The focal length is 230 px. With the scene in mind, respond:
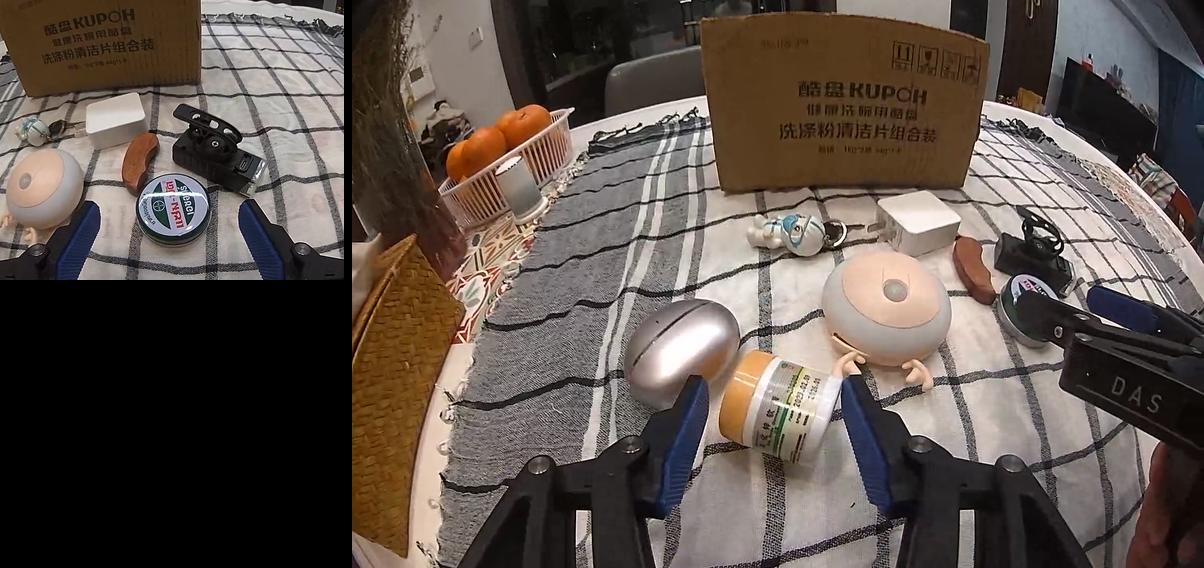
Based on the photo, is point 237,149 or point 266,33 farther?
point 266,33

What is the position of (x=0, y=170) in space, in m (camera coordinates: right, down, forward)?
(-0.183, 0.032, 0.191)

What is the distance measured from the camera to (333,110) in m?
0.218

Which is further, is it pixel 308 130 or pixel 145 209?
pixel 308 130

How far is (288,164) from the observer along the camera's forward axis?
172 millimetres

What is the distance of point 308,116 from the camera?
0.213m

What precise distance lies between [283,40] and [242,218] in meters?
0.368

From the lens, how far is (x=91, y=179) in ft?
0.590

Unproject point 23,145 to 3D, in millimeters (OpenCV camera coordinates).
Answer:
(-165, 6, 213)

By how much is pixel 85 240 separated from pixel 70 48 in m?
0.206

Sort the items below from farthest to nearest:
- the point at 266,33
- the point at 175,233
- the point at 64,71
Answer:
1. the point at 266,33
2. the point at 64,71
3. the point at 175,233

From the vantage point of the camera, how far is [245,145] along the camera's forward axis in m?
0.193

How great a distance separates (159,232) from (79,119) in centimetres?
16.0

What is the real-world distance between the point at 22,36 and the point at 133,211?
227 millimetres

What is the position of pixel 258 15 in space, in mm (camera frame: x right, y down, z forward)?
(211, -301, 463)

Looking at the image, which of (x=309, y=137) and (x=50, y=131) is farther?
(x=50, y=131)

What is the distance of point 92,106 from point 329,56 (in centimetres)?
39.6

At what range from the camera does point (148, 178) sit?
177 mm

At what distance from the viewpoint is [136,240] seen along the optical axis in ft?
0.467

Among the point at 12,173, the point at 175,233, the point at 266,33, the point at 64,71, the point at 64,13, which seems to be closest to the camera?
the point at 175,233

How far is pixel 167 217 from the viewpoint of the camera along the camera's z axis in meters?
0.135

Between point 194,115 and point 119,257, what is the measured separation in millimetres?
110

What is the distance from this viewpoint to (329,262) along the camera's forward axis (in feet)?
0.200
